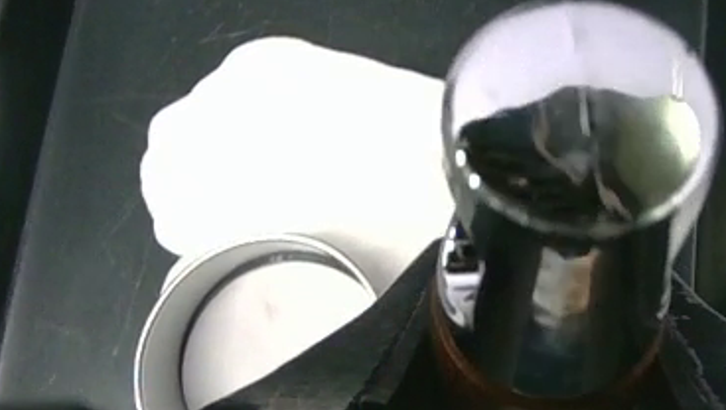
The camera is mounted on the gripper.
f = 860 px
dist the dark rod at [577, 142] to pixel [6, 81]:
26.0 centimetres.
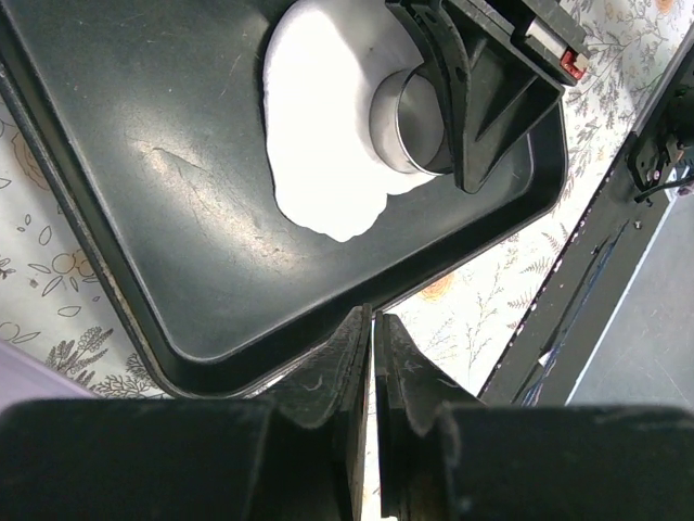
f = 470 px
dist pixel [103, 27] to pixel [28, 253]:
10.7 centimetres.
